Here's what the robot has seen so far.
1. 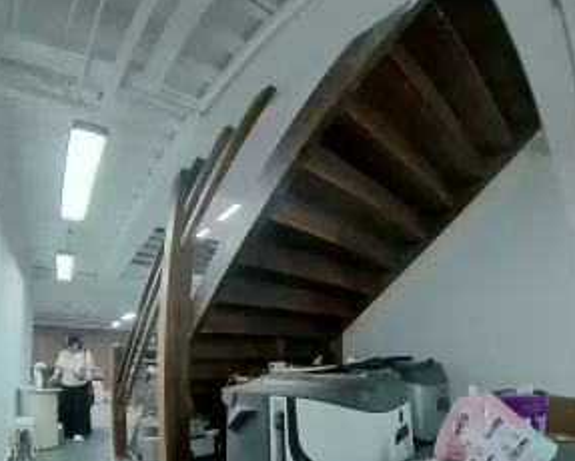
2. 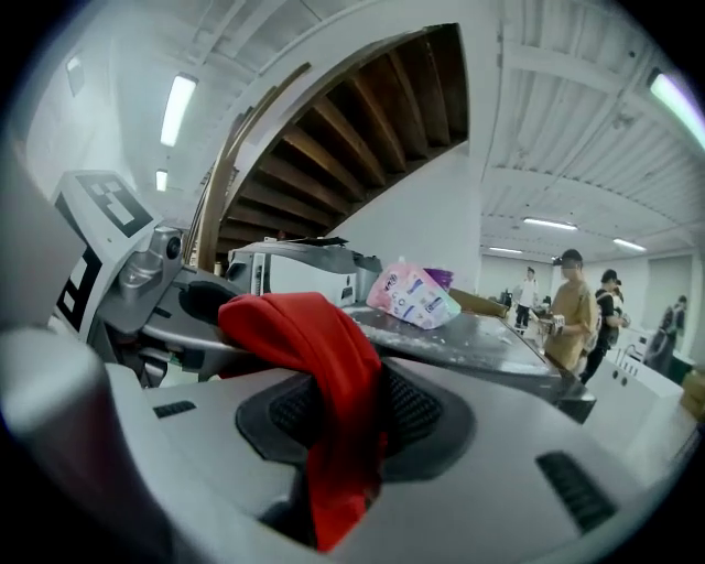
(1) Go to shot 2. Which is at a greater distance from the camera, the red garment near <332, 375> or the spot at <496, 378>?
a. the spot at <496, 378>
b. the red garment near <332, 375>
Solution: a
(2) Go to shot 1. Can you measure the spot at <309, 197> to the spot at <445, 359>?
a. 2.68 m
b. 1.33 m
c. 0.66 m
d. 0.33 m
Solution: b
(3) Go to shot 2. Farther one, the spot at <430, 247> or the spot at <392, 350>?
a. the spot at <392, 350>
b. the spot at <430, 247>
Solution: b
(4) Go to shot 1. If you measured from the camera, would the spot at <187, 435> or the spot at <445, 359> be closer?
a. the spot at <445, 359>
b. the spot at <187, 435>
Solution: b
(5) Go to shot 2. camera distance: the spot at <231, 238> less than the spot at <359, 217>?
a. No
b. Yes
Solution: b
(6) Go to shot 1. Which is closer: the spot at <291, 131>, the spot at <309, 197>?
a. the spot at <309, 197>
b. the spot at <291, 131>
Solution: b
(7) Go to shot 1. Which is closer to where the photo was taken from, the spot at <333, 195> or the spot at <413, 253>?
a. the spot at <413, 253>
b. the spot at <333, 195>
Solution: b
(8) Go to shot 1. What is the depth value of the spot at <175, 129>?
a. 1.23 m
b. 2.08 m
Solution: b
